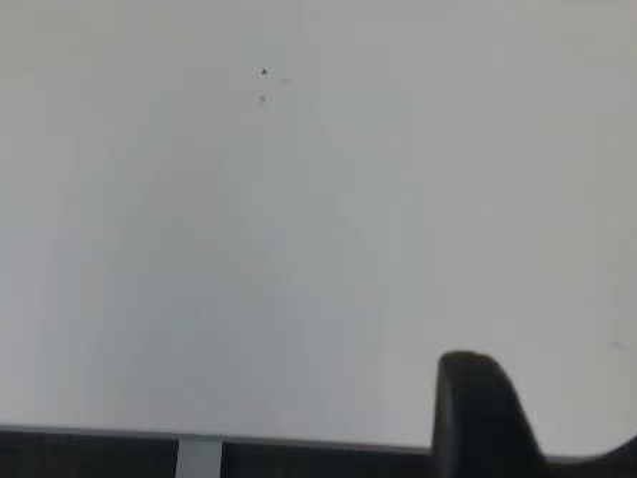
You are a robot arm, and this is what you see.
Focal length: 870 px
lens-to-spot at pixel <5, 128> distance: 541 millimetres
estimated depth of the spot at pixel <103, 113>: 547 millimetres
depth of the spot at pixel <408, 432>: 473 millimetres
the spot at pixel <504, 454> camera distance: 98 millimetres
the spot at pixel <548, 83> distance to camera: 565 millimetres
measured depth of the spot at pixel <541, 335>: 497 millimetres
